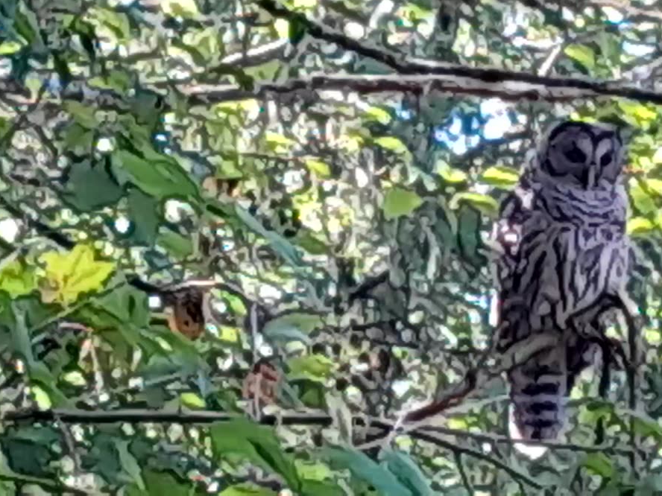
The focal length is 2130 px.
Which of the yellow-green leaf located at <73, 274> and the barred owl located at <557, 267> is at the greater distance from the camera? the barred owl
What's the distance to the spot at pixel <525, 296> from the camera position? 329 centimeters
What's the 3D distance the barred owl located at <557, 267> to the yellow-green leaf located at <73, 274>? 122 centimeters
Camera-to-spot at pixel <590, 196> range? 339 centimeters
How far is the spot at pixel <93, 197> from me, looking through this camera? 221 centimeters
